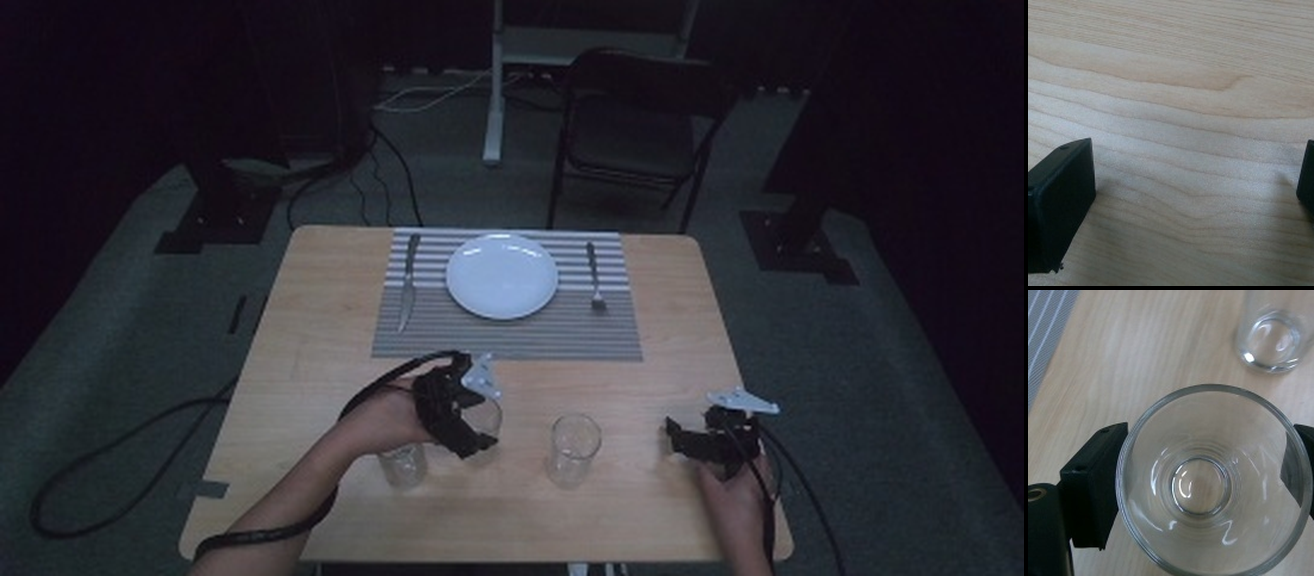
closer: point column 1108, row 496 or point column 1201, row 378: Point column 1108, row 496
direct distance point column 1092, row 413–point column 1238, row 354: 129 mm
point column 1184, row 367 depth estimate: 215 mm
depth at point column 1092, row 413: 215 mm
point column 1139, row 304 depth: 233 mm
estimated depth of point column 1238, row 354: 212 mm
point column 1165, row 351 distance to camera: 220 mm
